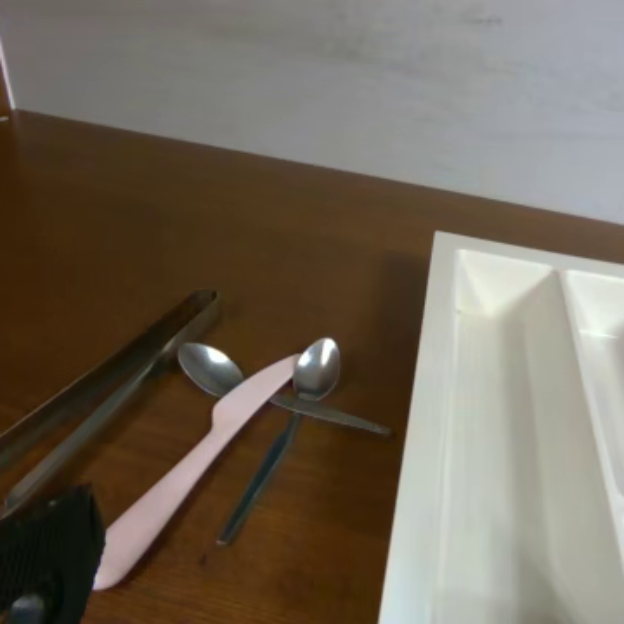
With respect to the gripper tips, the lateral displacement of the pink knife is 10.6 cm to the left.
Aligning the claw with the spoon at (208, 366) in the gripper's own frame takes 9.5 cm to the left and 10.0 cm down.
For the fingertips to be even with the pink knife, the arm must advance 11.1 cm.
